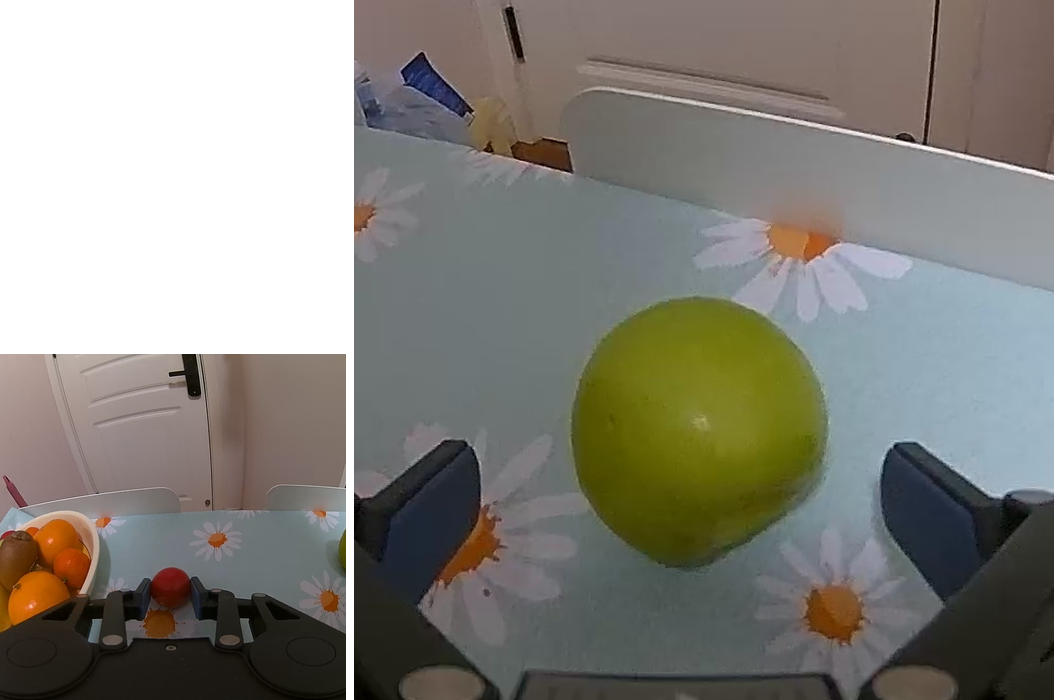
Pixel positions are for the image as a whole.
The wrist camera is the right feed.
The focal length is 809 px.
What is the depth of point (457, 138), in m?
1.036
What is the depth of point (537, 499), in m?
0.187
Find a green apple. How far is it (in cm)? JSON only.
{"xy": [698, 428], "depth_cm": 14.2}
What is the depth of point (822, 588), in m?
0.164
